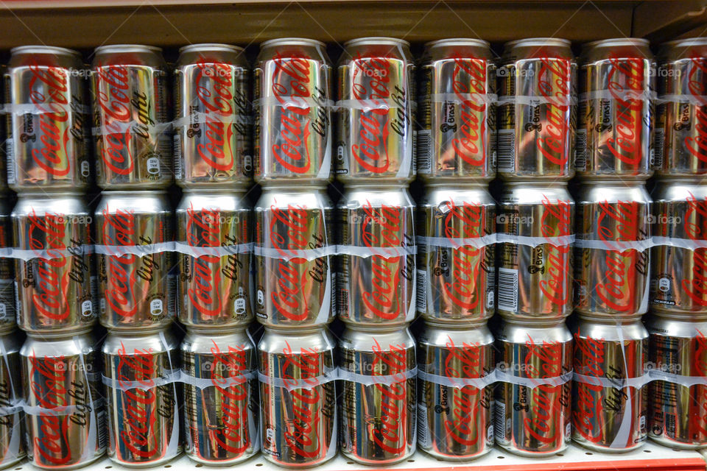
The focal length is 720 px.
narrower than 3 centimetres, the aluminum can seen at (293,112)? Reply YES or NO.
NO

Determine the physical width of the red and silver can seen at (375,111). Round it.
Somewhere near 6 centimetres.

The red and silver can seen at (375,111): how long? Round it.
I'd say 12 centimetres.

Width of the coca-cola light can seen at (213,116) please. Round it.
Somewhere near 6 centimetres.

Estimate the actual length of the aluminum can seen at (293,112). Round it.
Approximately 11 centimetres.

